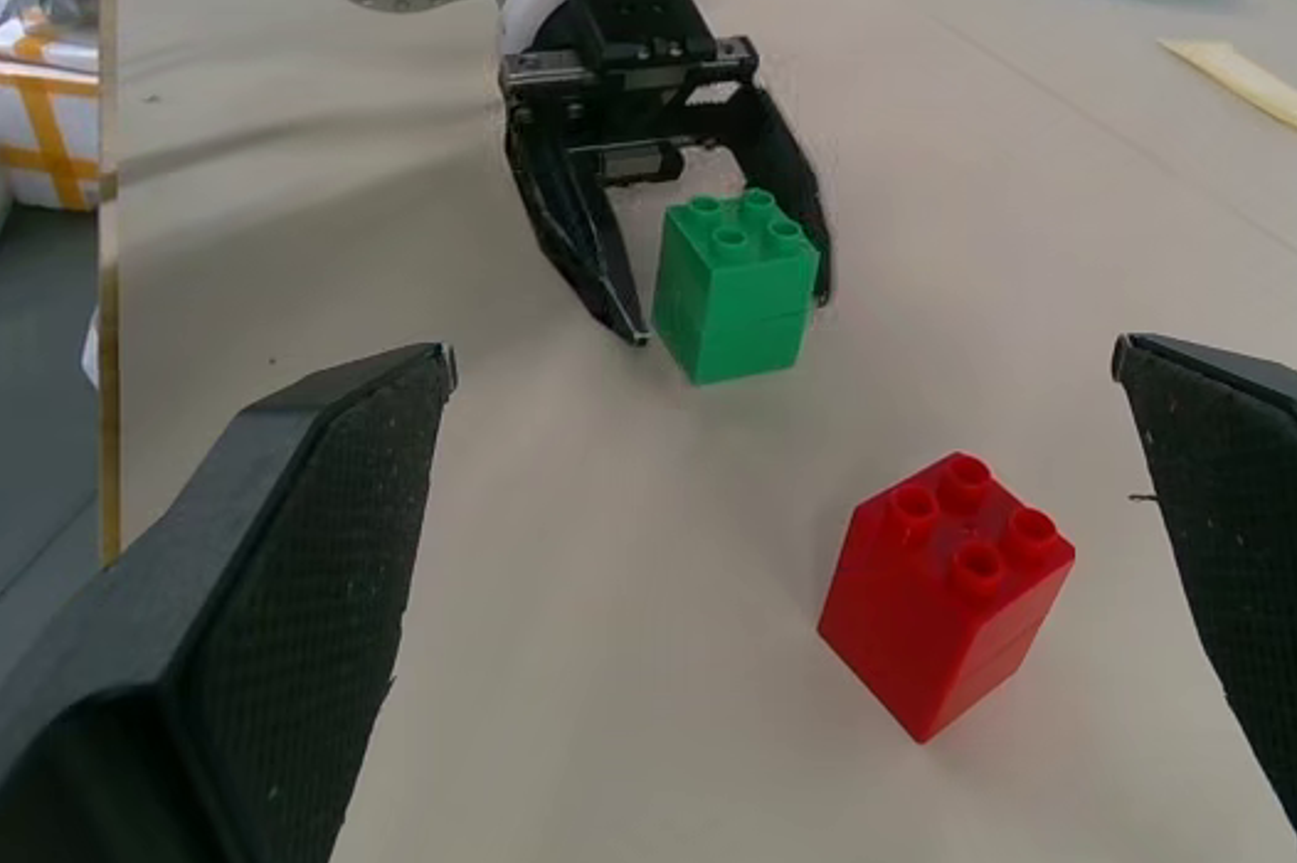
Between the green cube located at (736, 284) and the red cube located at (948, 580), which has the smaller pixel column number, counting from the image's left edge: the red cube located at (948, 580) or the green cube located at (736, 284)?
=> the green cube
To get the green cube located at (736, 284) sliding toward the red cube located at (948, 580), which side of it do I hit, right or left, camera view?
=> left
